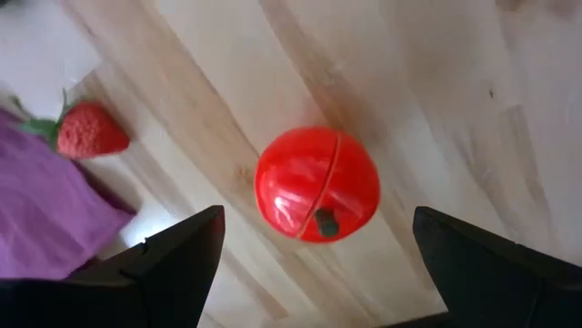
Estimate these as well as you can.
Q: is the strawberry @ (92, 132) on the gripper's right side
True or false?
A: false
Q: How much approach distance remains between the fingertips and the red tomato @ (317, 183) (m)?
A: 0.026m
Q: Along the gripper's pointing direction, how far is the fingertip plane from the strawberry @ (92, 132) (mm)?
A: 65mm
